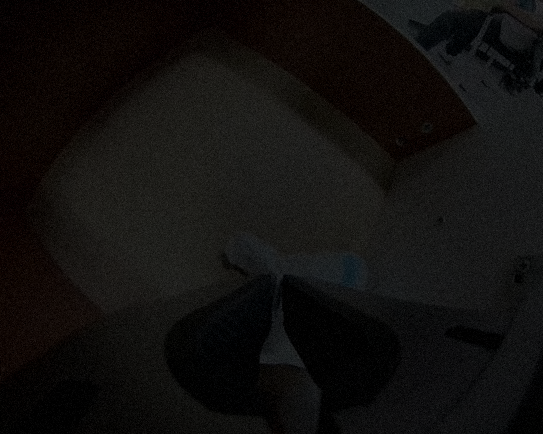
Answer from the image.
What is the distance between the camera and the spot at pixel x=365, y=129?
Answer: 18.7 centimetres
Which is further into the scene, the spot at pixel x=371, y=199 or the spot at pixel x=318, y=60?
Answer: The spot at pixel x=371, y=199
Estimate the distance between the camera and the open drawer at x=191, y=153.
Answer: 15.5 centimetres
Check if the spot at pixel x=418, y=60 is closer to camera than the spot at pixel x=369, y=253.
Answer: Yep
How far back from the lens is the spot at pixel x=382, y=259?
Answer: 16.2 centimetres
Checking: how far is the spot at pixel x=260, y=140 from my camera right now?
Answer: 16.8 centimetres
